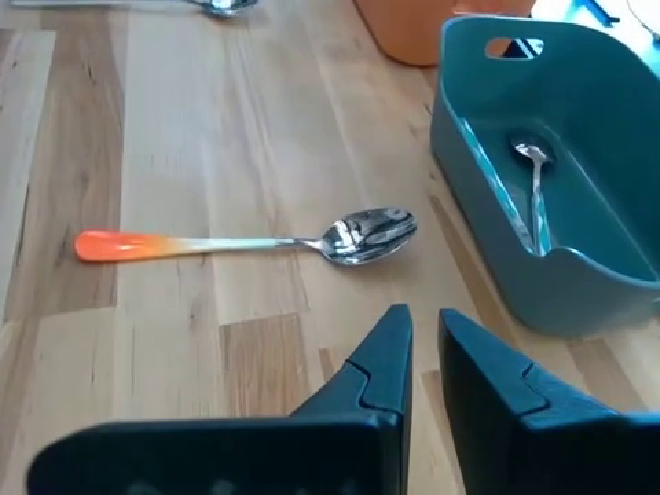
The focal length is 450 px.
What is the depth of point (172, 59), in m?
0.319
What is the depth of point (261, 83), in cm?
32.4
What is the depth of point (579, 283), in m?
0.190
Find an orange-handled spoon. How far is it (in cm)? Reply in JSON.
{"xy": [249, 241], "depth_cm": 24.2}
